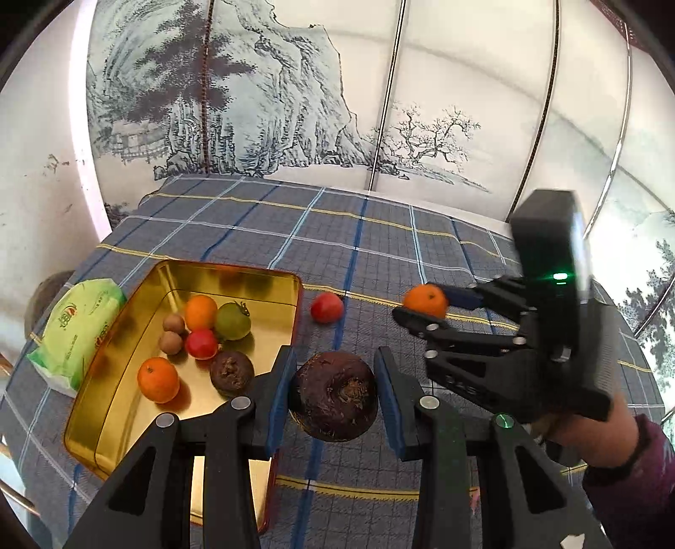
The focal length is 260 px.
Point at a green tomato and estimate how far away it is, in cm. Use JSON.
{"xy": [232, 321], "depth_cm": 23.2}
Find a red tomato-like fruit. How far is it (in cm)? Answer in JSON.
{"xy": [201, 343], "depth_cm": 21.2}
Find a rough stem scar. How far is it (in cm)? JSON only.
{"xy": [354, 392], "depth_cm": 9.5}
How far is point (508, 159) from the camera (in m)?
0.605
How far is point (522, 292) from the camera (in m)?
0.169
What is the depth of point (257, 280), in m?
0.270
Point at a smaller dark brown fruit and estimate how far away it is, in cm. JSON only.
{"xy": [231, 373], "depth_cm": 19.5}
